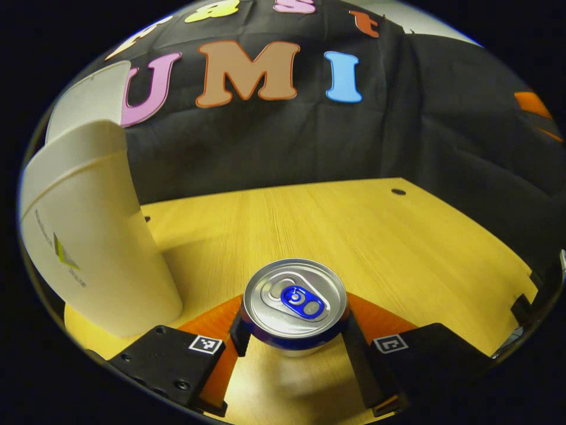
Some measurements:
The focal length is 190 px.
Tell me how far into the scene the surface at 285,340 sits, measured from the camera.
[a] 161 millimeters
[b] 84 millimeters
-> [b]
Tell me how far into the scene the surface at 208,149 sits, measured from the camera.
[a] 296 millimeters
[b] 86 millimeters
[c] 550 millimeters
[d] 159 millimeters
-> [c]
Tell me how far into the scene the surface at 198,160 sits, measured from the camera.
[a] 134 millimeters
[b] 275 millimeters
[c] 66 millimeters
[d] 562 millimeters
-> [d]
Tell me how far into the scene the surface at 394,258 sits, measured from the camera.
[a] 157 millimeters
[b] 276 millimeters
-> [b]
